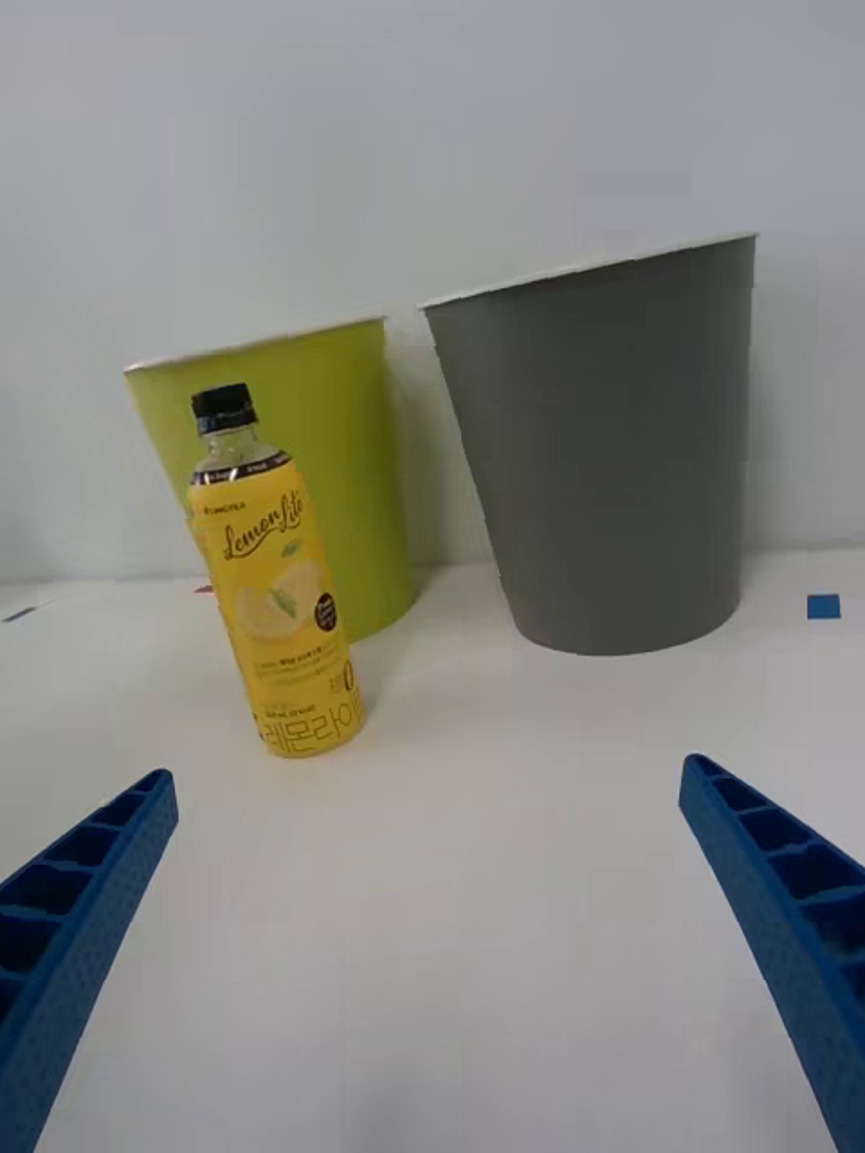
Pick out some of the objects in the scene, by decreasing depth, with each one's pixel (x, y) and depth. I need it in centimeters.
- yellow-green bin: [319, 395], 47.9 cm
- gray bin: [602, 409], 38.6 cm
- yellow lemon drink bottle: [251, 512], 35.3 cm

